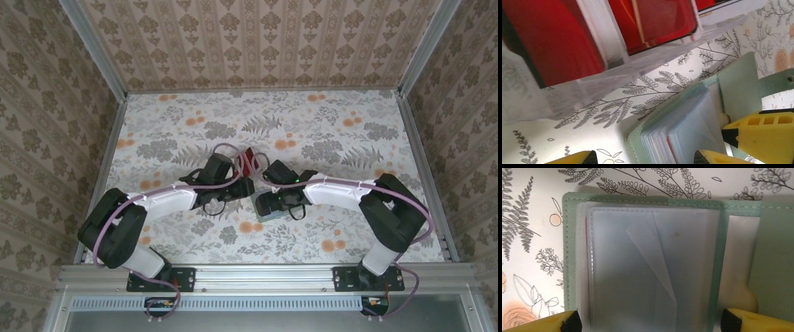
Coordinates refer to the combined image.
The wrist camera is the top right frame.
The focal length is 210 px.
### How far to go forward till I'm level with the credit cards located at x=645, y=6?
Around 16 mm to go.

